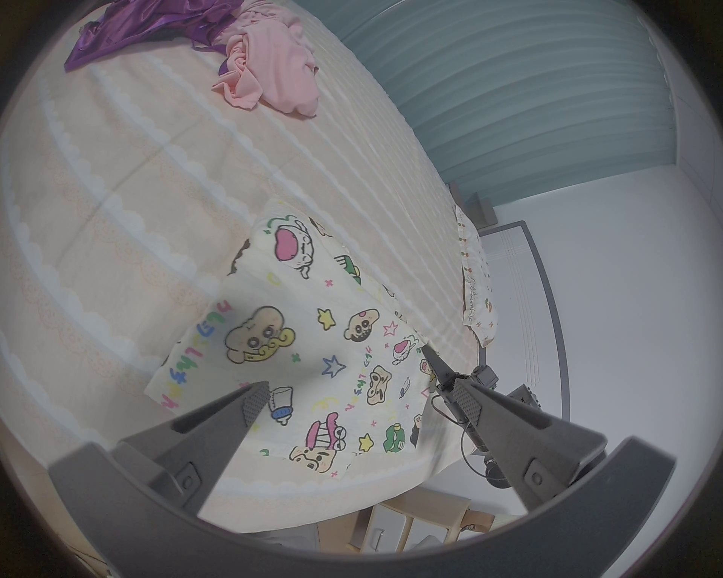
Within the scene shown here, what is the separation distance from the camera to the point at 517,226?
119.6 cm

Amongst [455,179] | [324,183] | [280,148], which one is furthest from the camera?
[455,179]

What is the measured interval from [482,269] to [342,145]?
35.67 inches

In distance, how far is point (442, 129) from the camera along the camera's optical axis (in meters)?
1.047

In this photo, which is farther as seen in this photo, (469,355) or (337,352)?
(469,355)

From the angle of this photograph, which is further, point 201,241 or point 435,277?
point 435,277

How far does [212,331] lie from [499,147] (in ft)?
5.841

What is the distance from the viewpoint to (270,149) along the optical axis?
0.203m

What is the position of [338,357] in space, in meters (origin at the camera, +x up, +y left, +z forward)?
(-0.070, 0.022, 0.191)

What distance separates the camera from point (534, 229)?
3.626ft

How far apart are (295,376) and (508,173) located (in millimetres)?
1888

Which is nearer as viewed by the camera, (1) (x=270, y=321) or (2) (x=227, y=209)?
(1) (x=270, y=321)

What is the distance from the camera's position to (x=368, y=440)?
0.656ft

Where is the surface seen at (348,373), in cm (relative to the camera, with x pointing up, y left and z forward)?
(-9.0, 1.3, 19.8)

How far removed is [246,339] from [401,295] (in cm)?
29.5

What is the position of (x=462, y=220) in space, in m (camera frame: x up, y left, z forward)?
(0.395, -0.593, 1.011)

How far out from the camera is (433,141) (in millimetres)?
1146

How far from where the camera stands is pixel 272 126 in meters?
0.207

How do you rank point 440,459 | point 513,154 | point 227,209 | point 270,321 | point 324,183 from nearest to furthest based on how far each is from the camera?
point 270,321, point 227,209, point 324,183, point 440,459, point 513,154

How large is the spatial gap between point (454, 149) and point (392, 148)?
1.033 metres

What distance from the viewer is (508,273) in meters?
1.079

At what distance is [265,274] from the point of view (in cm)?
14.1

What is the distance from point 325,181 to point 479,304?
2.482 feet
